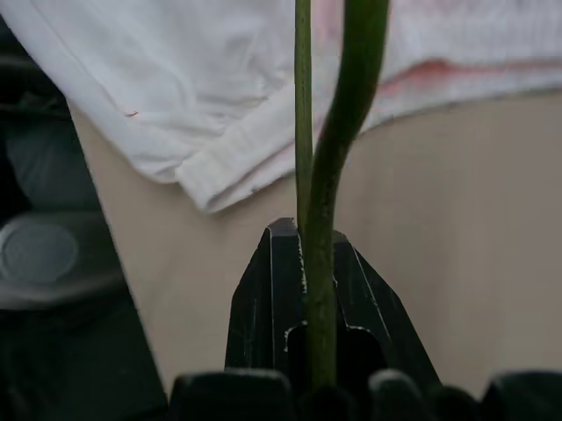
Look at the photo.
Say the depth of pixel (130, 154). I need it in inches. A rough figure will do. 8 in.
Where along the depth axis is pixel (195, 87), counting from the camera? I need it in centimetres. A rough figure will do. 19 cm.
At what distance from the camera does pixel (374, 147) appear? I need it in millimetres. 199 mm.
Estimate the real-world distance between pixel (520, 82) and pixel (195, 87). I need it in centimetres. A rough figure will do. 18 cm.
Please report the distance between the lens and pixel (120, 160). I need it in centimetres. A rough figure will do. 20 cm.
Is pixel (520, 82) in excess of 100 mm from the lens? Yes.
